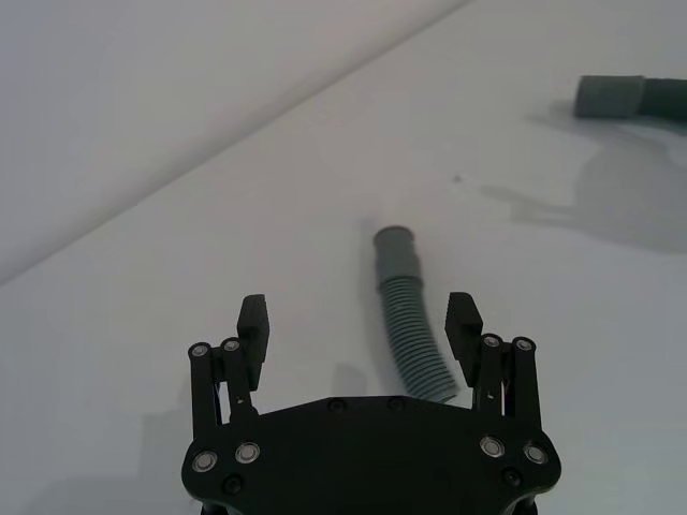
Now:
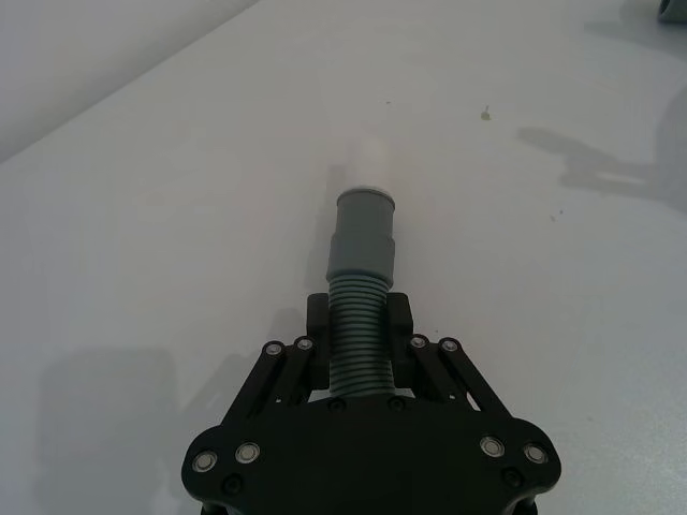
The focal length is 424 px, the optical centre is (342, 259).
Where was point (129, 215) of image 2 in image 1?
[206, 253]
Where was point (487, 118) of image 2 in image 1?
[459, 181]
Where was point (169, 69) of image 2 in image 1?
[229, 157]
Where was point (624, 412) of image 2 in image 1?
[558, 363]
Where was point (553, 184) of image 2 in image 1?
[505, 221]
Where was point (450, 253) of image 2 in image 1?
[434, 269]
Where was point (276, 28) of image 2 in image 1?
[306, 128]
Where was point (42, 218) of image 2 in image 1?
[143, 258]
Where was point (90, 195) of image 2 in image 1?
[177, 242]
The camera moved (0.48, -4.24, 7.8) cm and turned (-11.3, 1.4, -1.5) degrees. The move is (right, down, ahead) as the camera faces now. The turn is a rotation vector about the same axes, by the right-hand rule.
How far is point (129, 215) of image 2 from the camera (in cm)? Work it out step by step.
Same point in image 1: (206, 253)
Lens distortion: small
Corrected for the turn = (206, 253) rotated by (11.3, -1.4, 1.5) degrees = (192, 164)
Disparity in x = 192 - 129 = 63 px
Pixels from centre = 192 - 342 = -150 px
Depth = (focal length * move right - pixels from centre * move ahead) / disparity = (424 * 0.48 - (-150) * 7.8) / 63 = (203.52 - (-1170)) / 63 = 1373.52 / 63 = 21.8 cm
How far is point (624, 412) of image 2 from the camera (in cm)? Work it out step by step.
Same point in image 1: (558, 363)
Lens distortion: small
Corrected for the turn = (558, 363) rotated by (11.3, -1.4, 1.5) degrees = (538, 282)
Disparity in y = 282 - 412 = -130 px
Pixels from centre = 282 - 259 = 23 px
Depth = (focal length * move down - pixels from centre * move ahead) / disparity = (424 * (-4.24) - 23 * 7.8) / (-130) = (-1797.76 - 179.4) / (-130) = -1977.16 / (-130) = 15.2 cm
